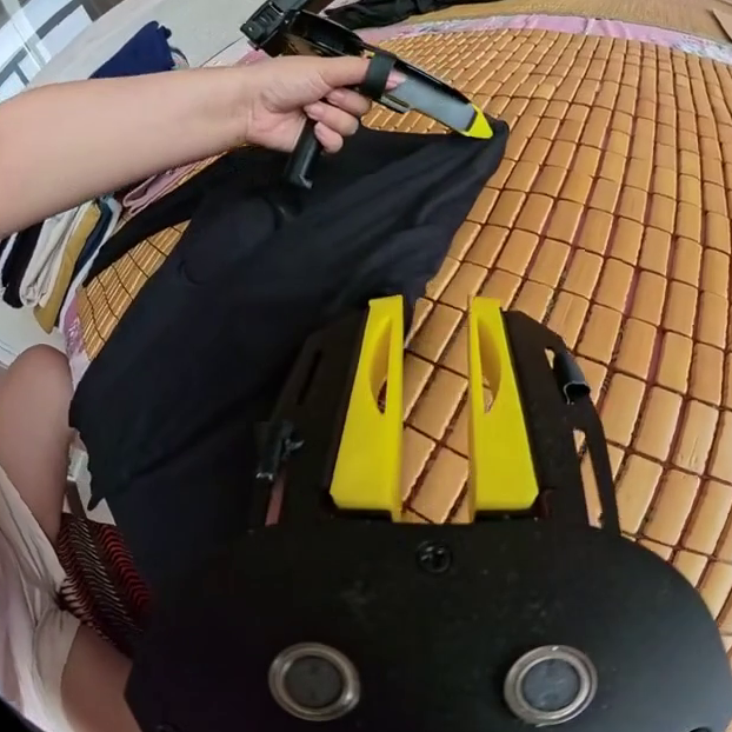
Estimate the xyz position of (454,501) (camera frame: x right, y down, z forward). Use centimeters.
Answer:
(4.1, 6.9, 15.6)

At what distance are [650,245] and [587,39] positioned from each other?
40.8cm

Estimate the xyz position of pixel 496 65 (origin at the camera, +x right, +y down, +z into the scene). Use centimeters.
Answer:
(14.6, -37.1, 27.4)

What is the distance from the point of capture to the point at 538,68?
0.24 meters

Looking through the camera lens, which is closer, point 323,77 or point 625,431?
point 625,431

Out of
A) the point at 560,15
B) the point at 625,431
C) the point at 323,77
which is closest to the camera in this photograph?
the point at 625,431

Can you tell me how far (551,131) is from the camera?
8.02 inches

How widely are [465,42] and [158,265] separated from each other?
559 mm

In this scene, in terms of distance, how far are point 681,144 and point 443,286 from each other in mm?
252

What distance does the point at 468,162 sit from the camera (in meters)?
0.21

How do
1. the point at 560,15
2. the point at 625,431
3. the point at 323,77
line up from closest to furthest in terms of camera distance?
1. the point at 625,431
2. the point at 323,77
3. the point at 560,15

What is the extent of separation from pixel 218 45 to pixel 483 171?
4.155ft

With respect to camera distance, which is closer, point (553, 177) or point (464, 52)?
point (553, 177)

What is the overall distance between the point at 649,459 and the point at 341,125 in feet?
0.93

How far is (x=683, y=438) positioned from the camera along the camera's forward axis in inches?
4.41

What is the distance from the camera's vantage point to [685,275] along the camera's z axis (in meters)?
0.13

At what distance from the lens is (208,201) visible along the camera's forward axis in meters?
0.35

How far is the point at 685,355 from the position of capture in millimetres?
121

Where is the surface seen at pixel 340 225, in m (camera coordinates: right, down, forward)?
(-0.021, -0.101, 0.229)

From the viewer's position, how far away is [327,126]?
19.8 centimetres

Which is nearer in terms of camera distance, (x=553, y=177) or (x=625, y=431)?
(x=625, y=431)

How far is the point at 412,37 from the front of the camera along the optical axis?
0.41 m

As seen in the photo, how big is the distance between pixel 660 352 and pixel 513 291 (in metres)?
0.09
